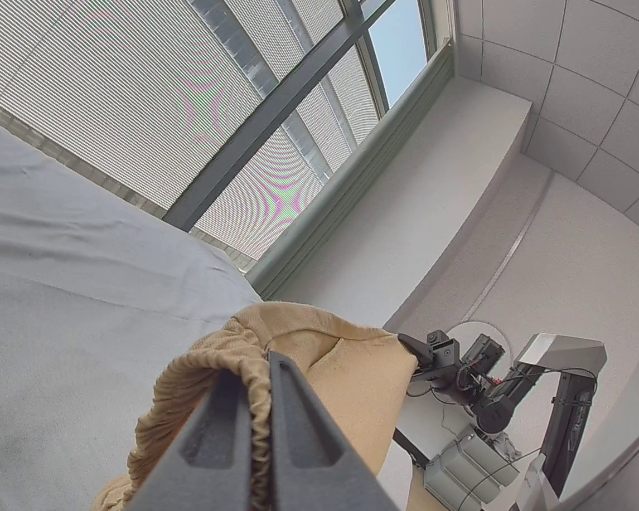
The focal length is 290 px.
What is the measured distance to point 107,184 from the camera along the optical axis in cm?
105.3

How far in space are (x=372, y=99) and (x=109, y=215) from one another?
79.00 inches

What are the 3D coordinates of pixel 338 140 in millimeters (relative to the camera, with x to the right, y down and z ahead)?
(153, -811, 1972)

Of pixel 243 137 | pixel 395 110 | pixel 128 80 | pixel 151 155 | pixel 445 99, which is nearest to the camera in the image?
pixel 128 80

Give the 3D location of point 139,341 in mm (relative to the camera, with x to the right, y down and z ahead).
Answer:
(-343, 183, 497)

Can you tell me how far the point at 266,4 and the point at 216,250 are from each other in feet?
4.47

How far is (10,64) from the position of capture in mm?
470

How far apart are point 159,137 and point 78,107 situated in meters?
0.40

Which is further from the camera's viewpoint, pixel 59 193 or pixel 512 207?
pixel 512 207

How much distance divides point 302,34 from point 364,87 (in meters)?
0.70

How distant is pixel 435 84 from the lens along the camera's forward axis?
2.28 meters

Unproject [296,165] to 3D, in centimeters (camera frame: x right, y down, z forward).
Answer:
(-13.5, -57.5, 180.3)

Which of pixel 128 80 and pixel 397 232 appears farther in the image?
pixel 397 232

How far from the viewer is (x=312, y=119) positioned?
1663 mm

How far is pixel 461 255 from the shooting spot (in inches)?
108.70

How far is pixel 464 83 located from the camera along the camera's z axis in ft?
7.92

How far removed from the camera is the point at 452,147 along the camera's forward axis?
2294 mm

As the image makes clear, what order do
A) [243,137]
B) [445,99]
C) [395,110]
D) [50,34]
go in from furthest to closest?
[445,99]
[395,110]
[243,137]
[50,34]

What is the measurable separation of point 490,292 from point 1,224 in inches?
125.22

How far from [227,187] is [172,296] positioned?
0.90 metres

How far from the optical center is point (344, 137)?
2012mm

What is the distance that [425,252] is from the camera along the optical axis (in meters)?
2.14

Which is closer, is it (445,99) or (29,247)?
(29,247)
